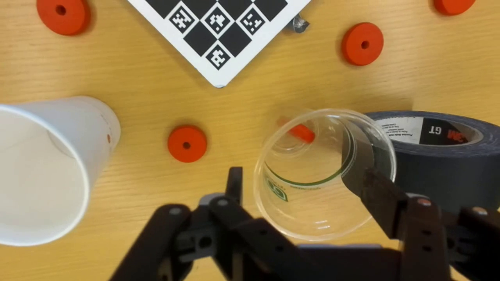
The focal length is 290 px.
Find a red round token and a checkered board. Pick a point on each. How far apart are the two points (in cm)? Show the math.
Red round token: pixel (363, 37), depth ≈ 25.5 cm
Checkered board: pixel (219, 31), depth ≈ 23.2 cm
Difference across the image ≈ 12.6 cm
Depth difference = 25.5 − 23.2 = 2.3 cm
Total distance = √(difference across the image² + depth difference²) = √(12.6² + 2.3²) = 12.8 cm
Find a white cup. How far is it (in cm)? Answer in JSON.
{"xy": [59, 133], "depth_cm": 15.7}
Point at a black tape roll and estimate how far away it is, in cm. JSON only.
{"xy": [459, 154], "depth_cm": 18.4}
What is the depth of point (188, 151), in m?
0.273
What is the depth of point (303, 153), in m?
0.291
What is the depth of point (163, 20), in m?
0.227
